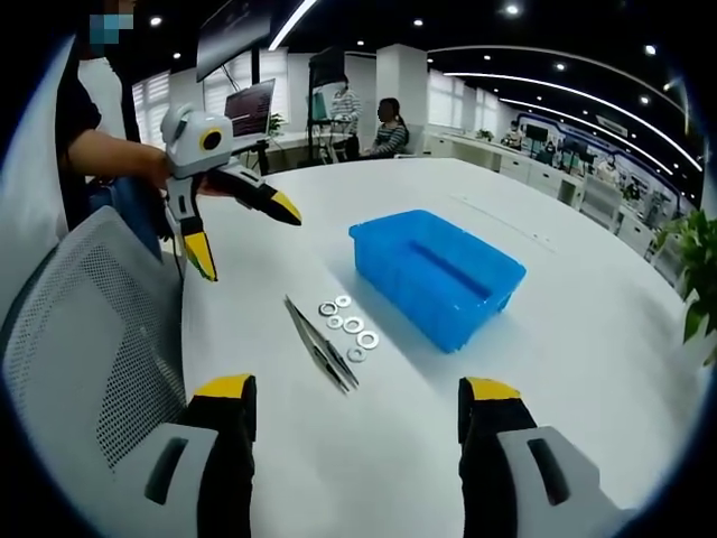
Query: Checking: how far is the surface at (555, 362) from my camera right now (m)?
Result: About 0.164 m
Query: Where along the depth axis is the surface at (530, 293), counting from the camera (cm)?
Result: About 24.9 cm
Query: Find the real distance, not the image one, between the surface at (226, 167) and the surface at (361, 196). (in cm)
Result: About 31.1 cm
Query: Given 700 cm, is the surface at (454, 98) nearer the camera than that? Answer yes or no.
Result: Yes
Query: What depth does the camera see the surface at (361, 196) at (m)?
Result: About 0.493 m
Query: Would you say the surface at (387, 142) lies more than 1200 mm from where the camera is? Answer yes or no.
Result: Yes
